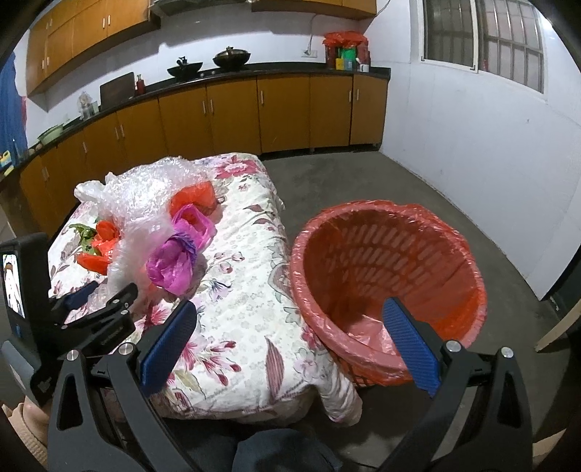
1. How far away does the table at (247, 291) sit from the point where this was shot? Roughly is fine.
9 in.
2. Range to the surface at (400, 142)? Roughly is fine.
65 in.
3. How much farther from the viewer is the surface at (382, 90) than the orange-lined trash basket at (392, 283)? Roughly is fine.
45 in.
